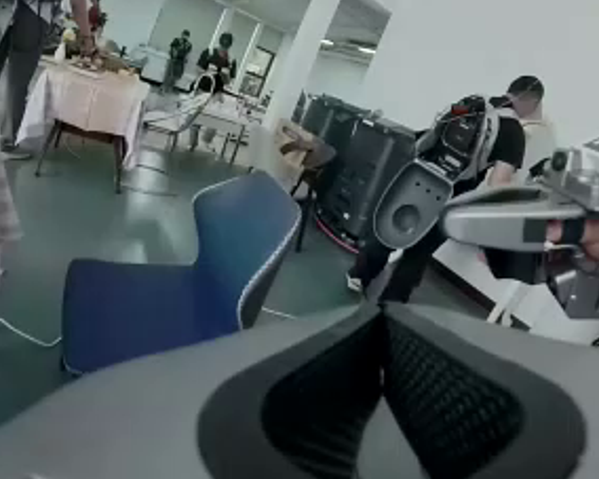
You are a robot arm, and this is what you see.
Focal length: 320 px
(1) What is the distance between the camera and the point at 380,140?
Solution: Estimated at 7.5 ft.
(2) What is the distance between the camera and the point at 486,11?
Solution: Estimated at 7.0 ft.
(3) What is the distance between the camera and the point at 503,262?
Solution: Estimated at 0.8 ft.
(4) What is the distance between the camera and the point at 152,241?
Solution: Estimated at 6.1 ft.
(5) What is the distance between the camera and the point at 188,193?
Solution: Estimated at 8.4 ft.
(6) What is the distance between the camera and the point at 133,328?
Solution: Estimated at 2.7 ft.
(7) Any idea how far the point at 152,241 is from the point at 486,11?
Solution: They're about 11.0 ft apart.
